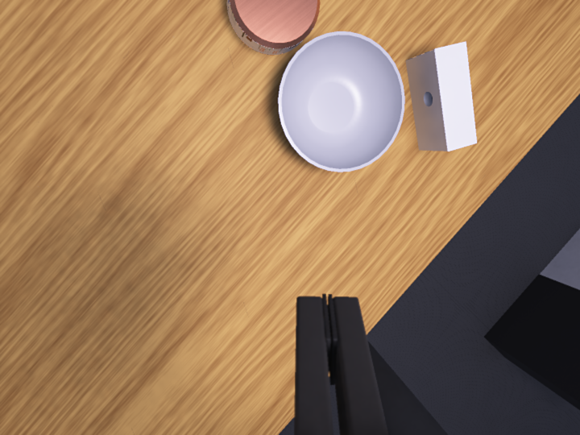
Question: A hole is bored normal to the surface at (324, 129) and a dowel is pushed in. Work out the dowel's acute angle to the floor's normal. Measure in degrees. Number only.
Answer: 1

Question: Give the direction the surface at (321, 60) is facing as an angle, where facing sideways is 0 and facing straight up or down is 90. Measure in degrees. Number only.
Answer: 47

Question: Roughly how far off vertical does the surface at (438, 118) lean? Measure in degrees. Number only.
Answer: 0

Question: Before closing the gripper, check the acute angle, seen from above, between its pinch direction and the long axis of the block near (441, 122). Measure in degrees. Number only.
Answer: 76

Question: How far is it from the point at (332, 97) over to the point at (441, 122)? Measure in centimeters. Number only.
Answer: 11.7

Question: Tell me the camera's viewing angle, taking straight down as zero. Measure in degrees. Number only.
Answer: 18

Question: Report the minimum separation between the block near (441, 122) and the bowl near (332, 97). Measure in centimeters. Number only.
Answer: 3.2

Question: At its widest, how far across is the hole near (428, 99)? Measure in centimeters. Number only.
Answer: 1.6

